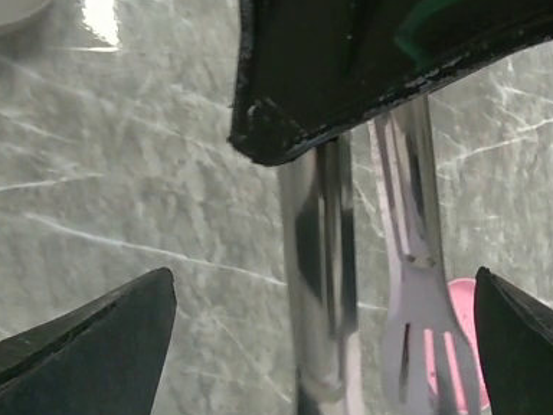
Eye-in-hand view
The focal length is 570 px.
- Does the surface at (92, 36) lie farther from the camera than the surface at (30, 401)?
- yep
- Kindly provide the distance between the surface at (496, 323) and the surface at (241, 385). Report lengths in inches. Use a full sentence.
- Going straight from the surface at (496, 323) to the surface at (241, 385) covers 12.4 inches.
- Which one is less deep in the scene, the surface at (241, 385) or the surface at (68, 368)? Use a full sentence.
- Comparing the surface at (241, 385) and the surface at (68, 368), the smaller distance from the camera belongs to the surface at (68, 368).
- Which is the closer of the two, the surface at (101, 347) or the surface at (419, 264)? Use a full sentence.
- Between the surface at (101, 347) and the surface at (419, 264), the one closer to the camera is the surface at (101, 347).
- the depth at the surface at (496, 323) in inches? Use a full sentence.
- The surface at (496, 323) lies at roughly 4.8 inches from the camera.
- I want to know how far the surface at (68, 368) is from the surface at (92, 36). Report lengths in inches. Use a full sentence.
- In the real scene, the surface at (68, 368) and the surface at (92, 36) are separated by 12.0 inches, point to point.
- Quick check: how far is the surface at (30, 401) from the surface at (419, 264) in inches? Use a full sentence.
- The surface at (419, 264) lies at a distance from the surface at (30, 401) of about 6.2 inches.
